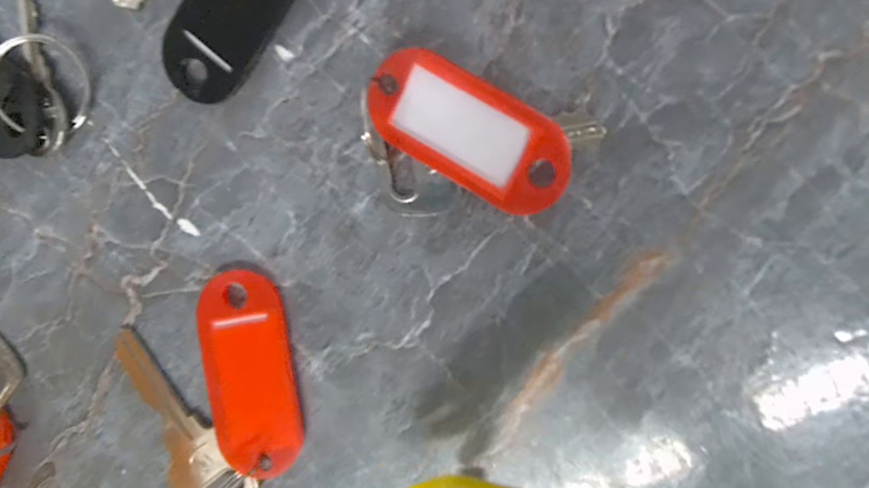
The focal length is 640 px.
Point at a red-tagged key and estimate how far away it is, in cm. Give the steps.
Position in the image: (257, 416)
Endpoints: (231, 270), (267, 477)
Apparent span = √((267 − 231)² + (477 − 270)²) = 210 px
Actual span ≈ 4.9 cm
Depth = focal length × actual span / apparent span = 640 × 4.9 / 210 = 14.9 cm
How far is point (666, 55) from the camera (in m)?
0.140
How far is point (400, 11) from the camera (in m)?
0.150
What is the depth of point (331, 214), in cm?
15.7
